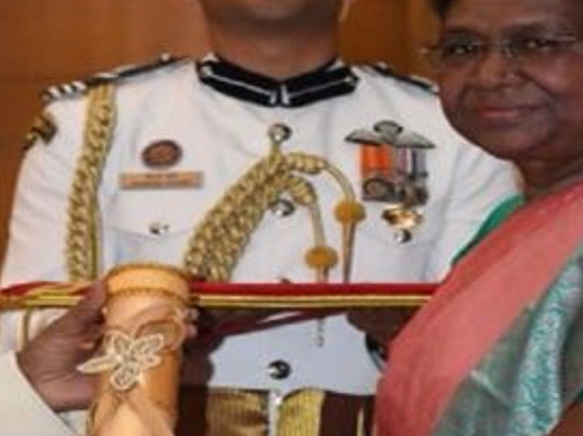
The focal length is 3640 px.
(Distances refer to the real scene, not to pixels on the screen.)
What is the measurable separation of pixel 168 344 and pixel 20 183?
1.41 meters

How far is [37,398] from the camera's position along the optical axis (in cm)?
526

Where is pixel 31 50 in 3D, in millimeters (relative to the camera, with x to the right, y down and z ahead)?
(-680, -439, 9489)

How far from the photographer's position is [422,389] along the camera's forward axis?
5010 mm

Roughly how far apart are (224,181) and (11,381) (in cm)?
112

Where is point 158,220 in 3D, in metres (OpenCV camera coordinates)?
(-0.23, 0.00, 6.27)

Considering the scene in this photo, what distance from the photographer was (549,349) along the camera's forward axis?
4.83 meters

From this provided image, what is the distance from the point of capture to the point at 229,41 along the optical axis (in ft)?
20.9

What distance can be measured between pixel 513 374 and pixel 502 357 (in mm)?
37

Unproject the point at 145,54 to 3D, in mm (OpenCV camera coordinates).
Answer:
(-372, -417, 9262)

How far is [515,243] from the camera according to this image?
16.5 feet

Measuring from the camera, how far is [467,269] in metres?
5.12

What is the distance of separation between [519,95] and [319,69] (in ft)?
4.63

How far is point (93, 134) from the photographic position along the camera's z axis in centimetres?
633

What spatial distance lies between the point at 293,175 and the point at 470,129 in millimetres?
1246

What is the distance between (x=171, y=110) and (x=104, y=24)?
9.70ft

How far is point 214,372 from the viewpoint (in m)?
6.07

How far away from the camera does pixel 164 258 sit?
6240mm

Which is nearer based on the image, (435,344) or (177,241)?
(435,344)

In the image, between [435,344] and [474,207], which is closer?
[435,344]

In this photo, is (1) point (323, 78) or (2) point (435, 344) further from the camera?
(1) point (323, 78)
